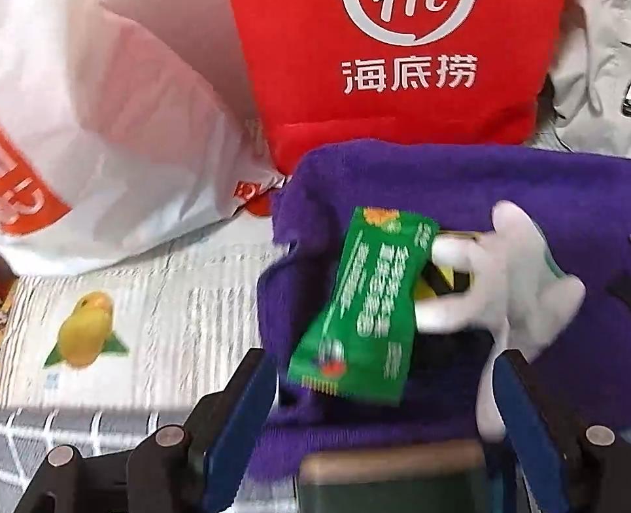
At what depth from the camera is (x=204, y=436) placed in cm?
7.8

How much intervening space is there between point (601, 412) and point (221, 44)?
1.393 ft

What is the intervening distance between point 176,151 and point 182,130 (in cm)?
1.5

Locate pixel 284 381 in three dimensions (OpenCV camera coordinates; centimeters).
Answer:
(-1.6, 6.1, 19.0)

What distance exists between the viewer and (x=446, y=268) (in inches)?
8.76

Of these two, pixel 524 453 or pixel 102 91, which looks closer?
pixel 524 453

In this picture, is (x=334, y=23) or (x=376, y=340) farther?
(x=334, y=23)

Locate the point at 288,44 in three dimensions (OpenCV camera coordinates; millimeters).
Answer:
(-22, -140, 242)

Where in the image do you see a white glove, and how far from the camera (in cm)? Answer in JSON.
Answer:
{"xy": [505, 282], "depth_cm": 17.8}

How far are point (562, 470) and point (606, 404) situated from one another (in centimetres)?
18.7

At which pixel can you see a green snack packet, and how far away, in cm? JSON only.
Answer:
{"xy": [364, 314], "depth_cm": 20.3}

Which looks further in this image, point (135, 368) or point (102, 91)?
point (135, 368)

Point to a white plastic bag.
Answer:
(19,73)

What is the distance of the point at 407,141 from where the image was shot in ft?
0.995

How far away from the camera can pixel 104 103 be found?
189 mm

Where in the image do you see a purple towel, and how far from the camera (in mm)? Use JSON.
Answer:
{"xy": [587, 204], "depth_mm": 270}

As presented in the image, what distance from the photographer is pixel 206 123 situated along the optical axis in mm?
274

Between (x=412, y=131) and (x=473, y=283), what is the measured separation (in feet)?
0.502

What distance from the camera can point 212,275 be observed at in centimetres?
29.1

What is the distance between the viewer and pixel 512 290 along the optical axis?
7.28 inches

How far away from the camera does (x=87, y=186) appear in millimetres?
214
